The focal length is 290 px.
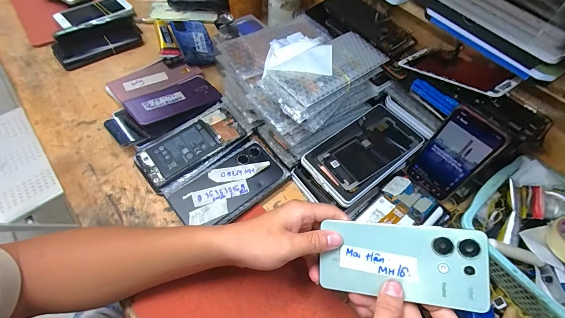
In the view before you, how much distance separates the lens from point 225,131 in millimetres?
469

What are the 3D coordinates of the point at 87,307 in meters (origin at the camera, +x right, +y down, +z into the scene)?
(-0.215, 0.164, 0.319)

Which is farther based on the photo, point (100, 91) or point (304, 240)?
point (100, 91)

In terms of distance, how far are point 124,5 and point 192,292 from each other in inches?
25.30

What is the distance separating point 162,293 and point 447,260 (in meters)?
0.321

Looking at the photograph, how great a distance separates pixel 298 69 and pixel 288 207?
7.98 inches

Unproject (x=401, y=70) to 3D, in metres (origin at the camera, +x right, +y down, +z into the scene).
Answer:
(0.185, -0.138, 0.451)

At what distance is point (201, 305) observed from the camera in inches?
13.84

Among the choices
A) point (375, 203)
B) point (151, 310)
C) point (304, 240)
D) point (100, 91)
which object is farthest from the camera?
point (100, 91)

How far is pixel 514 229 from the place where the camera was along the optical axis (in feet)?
1.265

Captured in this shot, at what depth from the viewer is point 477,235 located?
0.896ft

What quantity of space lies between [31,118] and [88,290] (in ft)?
1.106

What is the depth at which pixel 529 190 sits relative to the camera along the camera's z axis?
0.395m

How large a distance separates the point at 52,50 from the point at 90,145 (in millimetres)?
242

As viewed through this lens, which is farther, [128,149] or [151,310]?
[128,149]

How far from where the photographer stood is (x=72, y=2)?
609mm

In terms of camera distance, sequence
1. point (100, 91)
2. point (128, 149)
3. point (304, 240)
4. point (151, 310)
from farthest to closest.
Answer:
point (100, 91)
point (128, 149)
point (151, 310)
point (304, 240)

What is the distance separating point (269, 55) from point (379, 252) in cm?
31.7

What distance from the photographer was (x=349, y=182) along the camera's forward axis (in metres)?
0.410

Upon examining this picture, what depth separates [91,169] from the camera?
17.36 inches

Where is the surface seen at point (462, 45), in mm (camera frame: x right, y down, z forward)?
(269, -170, 434)

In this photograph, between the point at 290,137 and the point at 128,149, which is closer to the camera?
the point at 290,137

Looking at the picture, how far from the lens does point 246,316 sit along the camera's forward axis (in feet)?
1.148
